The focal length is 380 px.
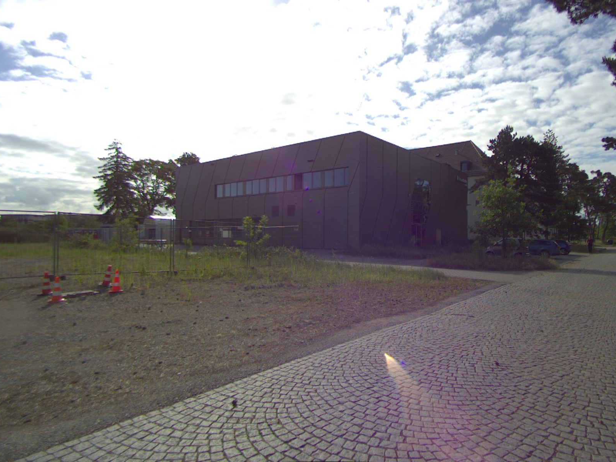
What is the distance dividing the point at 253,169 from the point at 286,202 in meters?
6.40

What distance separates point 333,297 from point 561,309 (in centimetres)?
478

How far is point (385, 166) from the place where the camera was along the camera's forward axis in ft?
118

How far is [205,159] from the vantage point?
1864 inches

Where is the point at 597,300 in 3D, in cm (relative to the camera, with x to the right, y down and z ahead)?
(665, 153, 832)

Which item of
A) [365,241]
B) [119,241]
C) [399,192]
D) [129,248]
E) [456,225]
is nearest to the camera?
[365,241]

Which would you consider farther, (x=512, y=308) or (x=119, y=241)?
(x=119, y=241)

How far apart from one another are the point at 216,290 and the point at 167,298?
52.8 inches

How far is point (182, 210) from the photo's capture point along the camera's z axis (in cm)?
5071

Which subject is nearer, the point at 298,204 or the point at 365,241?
the point at 365,241

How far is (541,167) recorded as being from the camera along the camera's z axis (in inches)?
2119

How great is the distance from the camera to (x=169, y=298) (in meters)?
8.41

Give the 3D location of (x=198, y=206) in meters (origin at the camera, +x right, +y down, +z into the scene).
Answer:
(-13.70, -2.93, 48.61)

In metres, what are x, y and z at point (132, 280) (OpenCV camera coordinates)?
(-4.63, 1.27, 10.31)

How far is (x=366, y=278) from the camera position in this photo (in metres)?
12.6

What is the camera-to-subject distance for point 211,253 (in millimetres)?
21330

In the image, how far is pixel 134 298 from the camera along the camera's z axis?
8275 millimetres

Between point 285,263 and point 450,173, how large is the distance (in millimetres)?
38849

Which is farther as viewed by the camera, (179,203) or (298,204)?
(179,203)

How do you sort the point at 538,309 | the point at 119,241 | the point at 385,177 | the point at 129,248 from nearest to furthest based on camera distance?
the point at 538,309 → the point at 129,248 → the point at 119,241 → the point at 385,177

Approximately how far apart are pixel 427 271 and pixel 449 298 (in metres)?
5.62

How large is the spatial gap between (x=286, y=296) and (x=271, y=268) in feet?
18.8

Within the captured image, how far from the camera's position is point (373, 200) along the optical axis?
34.4m
